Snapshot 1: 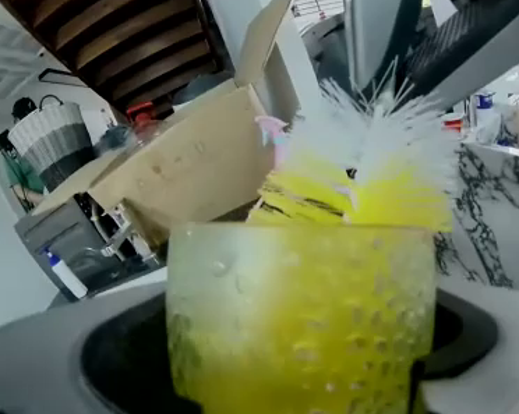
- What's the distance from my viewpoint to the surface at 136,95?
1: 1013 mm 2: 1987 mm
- 2
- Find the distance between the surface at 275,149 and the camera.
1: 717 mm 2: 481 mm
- 2
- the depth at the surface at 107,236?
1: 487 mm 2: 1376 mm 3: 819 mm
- 3
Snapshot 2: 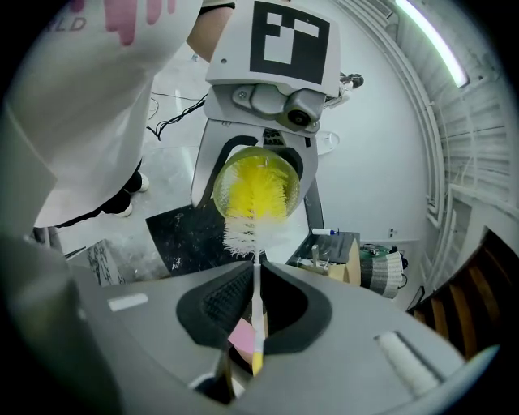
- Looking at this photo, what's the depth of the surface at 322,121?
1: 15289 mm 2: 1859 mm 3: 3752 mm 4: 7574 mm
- 2
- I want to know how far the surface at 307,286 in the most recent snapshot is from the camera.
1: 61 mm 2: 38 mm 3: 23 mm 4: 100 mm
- 1
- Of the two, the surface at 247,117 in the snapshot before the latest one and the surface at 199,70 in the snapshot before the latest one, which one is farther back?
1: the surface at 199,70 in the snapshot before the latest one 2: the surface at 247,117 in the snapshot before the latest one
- 1
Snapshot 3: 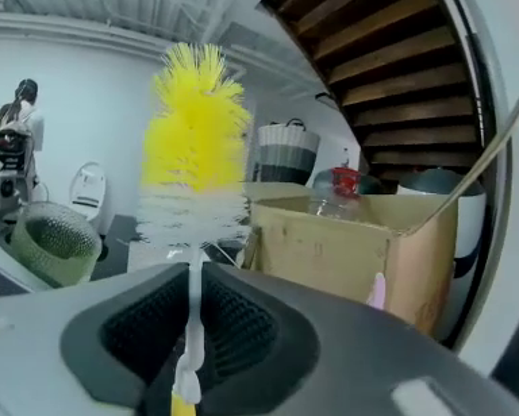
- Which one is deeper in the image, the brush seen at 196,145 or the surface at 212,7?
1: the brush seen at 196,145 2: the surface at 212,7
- 2
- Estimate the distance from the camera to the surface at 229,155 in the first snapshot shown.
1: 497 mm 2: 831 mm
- 1
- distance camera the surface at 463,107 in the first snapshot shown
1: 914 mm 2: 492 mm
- 2
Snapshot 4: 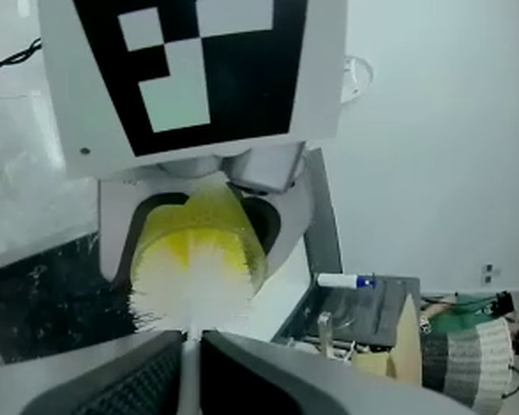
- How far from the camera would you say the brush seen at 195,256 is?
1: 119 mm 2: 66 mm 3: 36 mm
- 1
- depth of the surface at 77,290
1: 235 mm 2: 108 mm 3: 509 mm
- 1
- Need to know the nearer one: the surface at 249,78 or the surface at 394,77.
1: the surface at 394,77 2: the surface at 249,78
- 2
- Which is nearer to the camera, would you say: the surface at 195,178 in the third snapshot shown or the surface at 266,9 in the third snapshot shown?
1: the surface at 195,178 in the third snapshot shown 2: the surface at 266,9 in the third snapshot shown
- 1
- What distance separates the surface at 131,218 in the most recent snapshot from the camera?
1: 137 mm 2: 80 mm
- 1
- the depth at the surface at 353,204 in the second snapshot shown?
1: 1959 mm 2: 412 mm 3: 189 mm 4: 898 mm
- 1
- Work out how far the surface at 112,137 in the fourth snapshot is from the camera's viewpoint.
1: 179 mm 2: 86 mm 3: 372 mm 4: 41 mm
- 2
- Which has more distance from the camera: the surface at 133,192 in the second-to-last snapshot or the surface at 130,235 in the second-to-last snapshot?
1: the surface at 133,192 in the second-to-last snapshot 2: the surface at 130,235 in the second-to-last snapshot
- 1
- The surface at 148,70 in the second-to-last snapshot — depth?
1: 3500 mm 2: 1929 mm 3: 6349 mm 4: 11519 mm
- 2
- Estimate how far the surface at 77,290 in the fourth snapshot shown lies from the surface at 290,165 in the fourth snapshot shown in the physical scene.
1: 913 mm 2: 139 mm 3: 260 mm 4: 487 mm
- 3
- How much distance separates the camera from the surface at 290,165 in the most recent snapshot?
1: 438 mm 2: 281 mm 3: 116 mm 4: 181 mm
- 3
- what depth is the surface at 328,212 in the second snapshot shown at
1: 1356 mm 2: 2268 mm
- 2
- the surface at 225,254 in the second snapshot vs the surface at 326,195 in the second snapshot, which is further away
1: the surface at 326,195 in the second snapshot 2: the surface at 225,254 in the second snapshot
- 1
